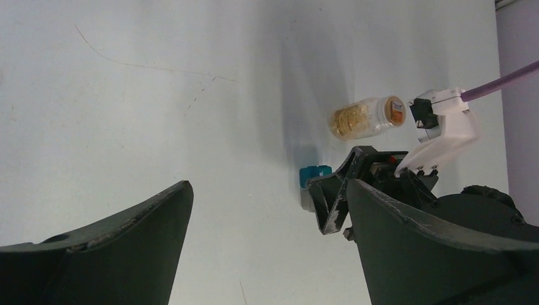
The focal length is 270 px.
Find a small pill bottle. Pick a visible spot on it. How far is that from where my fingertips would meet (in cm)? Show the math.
Where the fingertips would meet: pixel (268, 188), depth ~ 14.9 cm
Small pill bottle: pixel (375, 114), depth ~ 33.2 cm
Ahead = object depth - fingertip depth = 33.2 - 14.9 = 18.3 cm
Right of the fingertips ~ 12.8 cm
Down from the fingertips ~ -6.5 cm
Distance = sqrt(ahead**2 + right**2 + down**2) = sqrt(18.3**2 + 12.8**2 + (-6.5)**2) = 23.3 cm
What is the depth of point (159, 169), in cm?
28.2
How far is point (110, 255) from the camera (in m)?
0.075
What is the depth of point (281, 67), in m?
0.369
